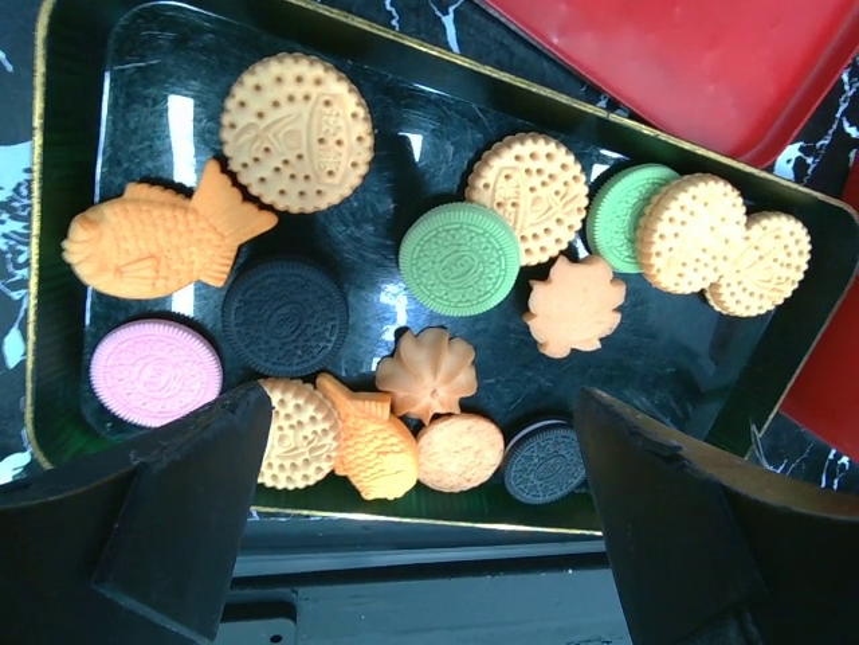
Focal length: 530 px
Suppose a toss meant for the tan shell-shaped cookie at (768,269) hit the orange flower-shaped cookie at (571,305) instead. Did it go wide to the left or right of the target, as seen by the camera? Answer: Left.
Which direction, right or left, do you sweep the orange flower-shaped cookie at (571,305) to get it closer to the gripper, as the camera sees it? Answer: Left.
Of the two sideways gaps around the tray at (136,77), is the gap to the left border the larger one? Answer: No.
